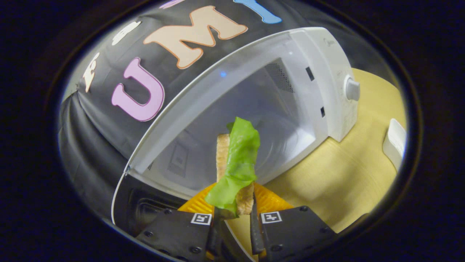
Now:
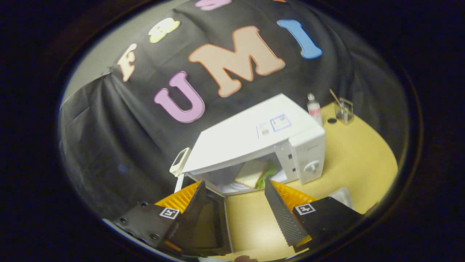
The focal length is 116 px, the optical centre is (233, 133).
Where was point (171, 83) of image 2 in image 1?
[125, 75]
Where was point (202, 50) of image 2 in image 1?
[157, 32]
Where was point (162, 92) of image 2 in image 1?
[118, 89]
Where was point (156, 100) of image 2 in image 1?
[113, 102]
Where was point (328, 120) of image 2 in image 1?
hidden
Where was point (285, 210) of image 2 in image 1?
on the gripper
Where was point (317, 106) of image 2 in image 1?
hidden
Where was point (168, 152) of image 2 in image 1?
hidden
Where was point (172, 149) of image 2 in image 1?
hidden
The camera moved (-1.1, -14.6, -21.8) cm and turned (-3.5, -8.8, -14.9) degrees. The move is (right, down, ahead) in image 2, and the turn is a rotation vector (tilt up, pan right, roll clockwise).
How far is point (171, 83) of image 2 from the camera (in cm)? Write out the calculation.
Same point in image 1: (125, 75)
Lens distortion: too large to triangulate
Estimated depth ≈ 60.7 cm
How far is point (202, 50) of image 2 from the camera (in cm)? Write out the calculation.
Same point in image 1: (157, 32)
Lens distortion: too large to triangulate
Estimated depth ≈ 47.5 cm
